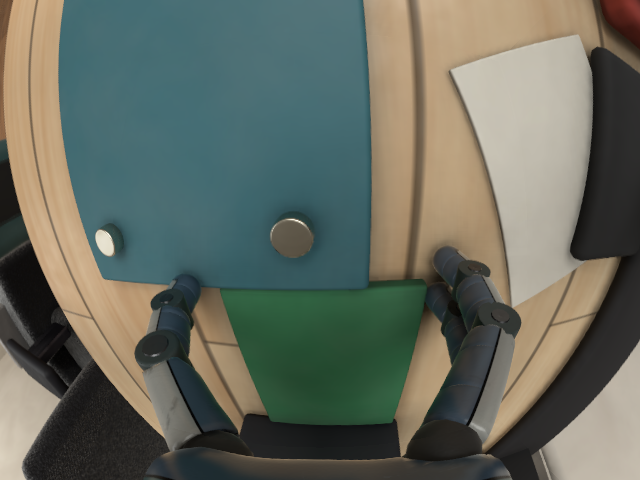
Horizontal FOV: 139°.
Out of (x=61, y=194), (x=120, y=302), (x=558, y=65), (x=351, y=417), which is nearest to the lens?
(x=558, y=65)

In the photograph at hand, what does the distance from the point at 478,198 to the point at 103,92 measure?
0.18 m

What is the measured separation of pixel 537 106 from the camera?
0.08m

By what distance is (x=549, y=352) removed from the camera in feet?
0.47

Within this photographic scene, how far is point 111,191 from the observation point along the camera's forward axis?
10.0 centimetres

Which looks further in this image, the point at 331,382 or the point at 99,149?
the point at 331,382

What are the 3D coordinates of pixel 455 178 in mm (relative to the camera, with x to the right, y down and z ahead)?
(56, -26, 98)

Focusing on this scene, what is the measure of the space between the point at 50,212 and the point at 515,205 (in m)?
0.29

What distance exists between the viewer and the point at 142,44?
0.07m

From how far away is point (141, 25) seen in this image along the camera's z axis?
0.217 feet

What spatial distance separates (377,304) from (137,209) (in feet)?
0.40

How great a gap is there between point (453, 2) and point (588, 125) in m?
0.09

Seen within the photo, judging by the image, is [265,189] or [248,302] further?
[248,302]

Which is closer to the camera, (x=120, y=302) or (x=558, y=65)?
(x=558, y=65)

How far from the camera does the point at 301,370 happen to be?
0.469 feet

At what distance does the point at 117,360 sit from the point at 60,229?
0.454 feet

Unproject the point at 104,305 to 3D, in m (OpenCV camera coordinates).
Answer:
(-0.165, 0.050, 0.150)

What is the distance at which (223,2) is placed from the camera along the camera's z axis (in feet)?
0.21

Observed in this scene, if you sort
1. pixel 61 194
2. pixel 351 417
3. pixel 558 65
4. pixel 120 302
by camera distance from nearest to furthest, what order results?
pixel 558 65, pixel 61 194, pixel 120 302, pixel 351 417

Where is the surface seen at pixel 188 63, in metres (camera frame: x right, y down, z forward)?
(-0.050, -0.067, 0.076)

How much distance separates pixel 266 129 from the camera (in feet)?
0.28

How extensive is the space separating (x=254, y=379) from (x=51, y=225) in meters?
0.19

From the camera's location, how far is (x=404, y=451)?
22.1cm
